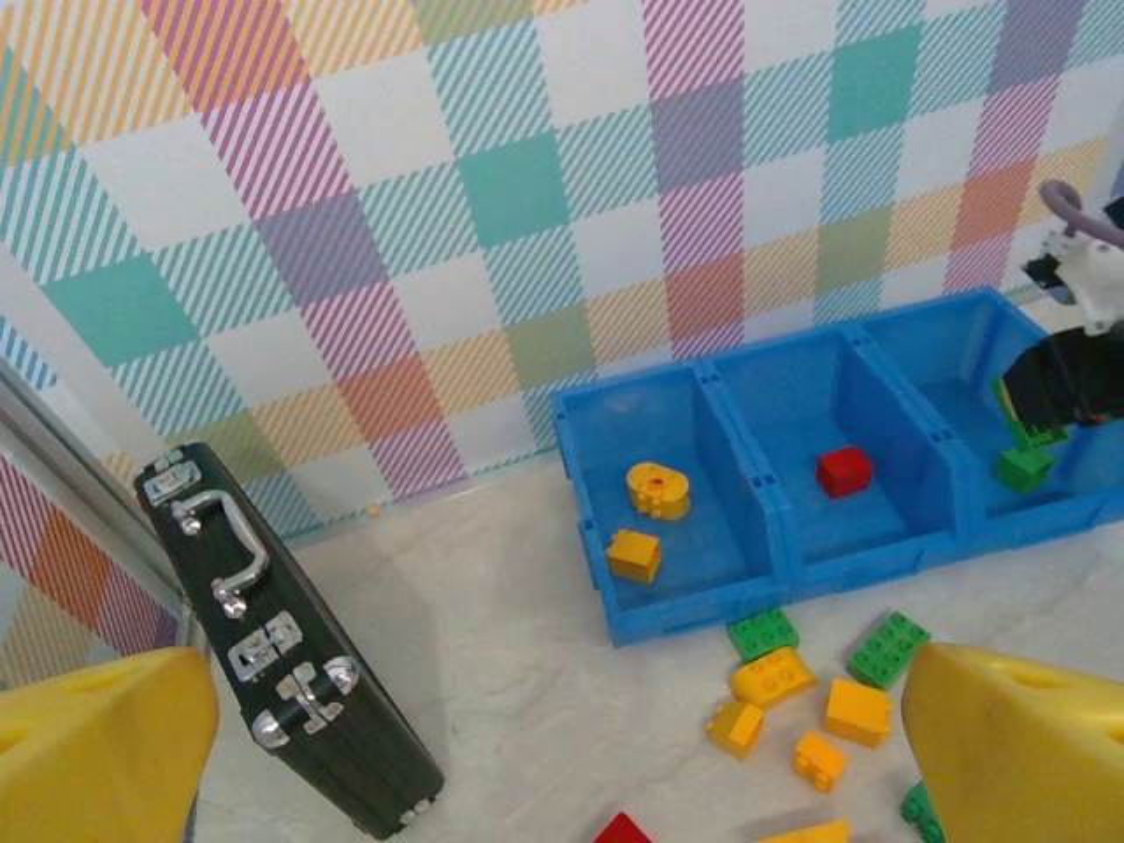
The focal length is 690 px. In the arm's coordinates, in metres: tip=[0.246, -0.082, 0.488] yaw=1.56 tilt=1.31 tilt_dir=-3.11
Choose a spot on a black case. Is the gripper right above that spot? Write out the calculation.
Black case: at (313, 703)
Spot straight below the gripper: below the picture
Error right in the picture ≈ -0.180 m
Error up in the picture ≈ 0.141 m
Picture right, in the arm's axes = (cos(yaw), sin(yaw)) = (cos(1.56), sin(1.56)) = (0.011, 1.000)
Picture up, in the arm's axes = (-sin(yaw), cos(yaw)) = (-1.000, 0.011)
Move = error right * picture right + error up * picture up = -0.180 * (0.011, 1.000) + 0.141 * (-1.000, 0.011) = (-0.143, -0.178) m
Target = tip + move = (0.246, -0.082) + (-0.143, -0.178) = (0.103, -0.260) m
Distance to move = sqrt((-0.143)^2 + (-0.178)^2) = 0.228 m
Lined up (within 0.02 m)? 0.228 >= 0.02, so no
